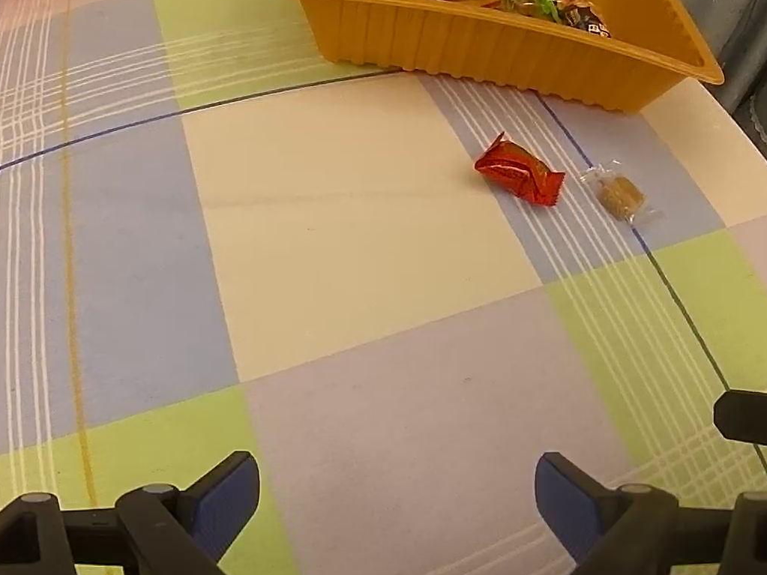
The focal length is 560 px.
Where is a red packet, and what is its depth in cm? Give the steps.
Location: (506, 163)
Endpoints: (486, 150), (558, 197)
Size in pixels = √((558 - 486)² + (197 - 150)²) = 86 px
Actual size ≈ 4.5 cm
Depth = focal length × actual size / size in pixels = 560 × 4.5 / 86 = 29.3 cm
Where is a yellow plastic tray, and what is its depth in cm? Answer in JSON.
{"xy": [376, 35], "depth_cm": 29.7}
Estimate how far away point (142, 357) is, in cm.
22.3
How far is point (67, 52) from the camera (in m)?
0.313
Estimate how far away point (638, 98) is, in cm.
32.0
